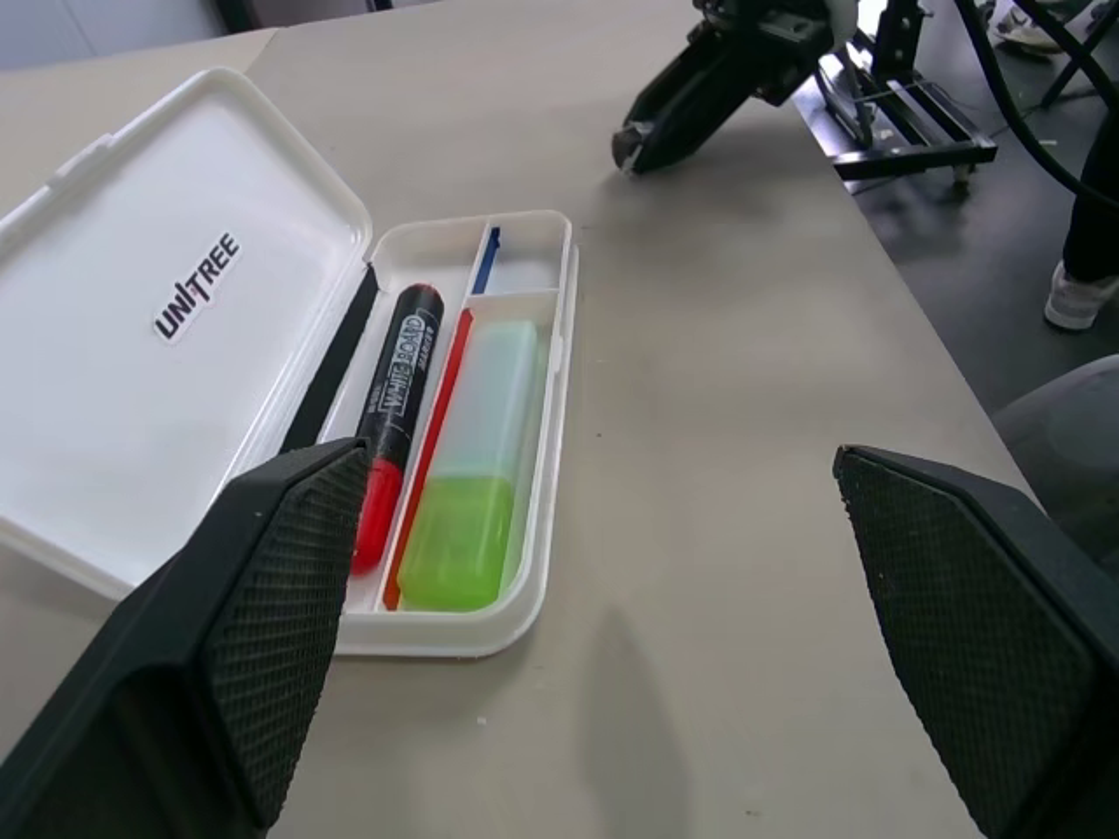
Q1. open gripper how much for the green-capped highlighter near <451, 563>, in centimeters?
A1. 2.6

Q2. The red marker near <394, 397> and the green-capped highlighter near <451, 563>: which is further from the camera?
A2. red marker

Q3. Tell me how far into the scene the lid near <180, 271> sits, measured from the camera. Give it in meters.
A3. 0.218

